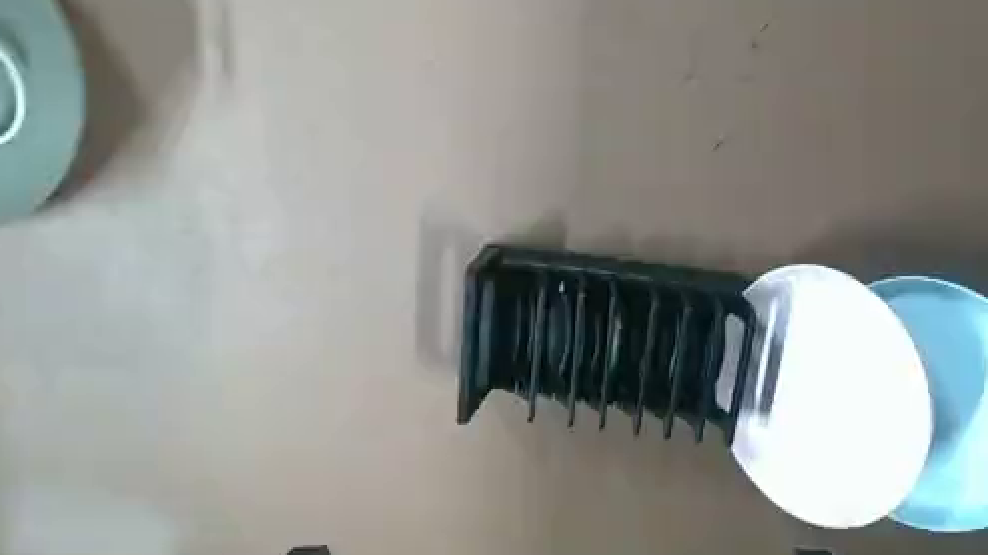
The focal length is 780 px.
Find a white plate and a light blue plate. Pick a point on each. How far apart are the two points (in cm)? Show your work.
White plate: at (832, 393), depth ≈ 56.9 cm
Light blue plate: at (986, 431), depth ≈ 54.4 cm
Offset in the image plane ≈ 10.5 cm
Depth offset = 56.9 - 54.4 = 2.5 cm
Total distance = √(offset in the image plane² + depth offset²) = √(10.5² + 2.5²) = 10.8 cm
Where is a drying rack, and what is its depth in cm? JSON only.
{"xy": [600, 341], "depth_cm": 59.8}
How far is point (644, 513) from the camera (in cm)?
67.3
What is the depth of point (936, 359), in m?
0.563
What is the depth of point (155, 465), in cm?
68.6
